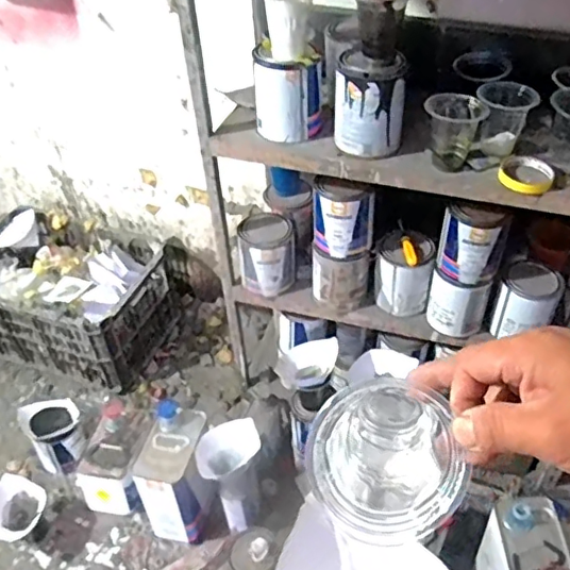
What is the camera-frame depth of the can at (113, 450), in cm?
133.6
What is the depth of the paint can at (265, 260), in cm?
116.1
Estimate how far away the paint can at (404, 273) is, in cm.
114.0
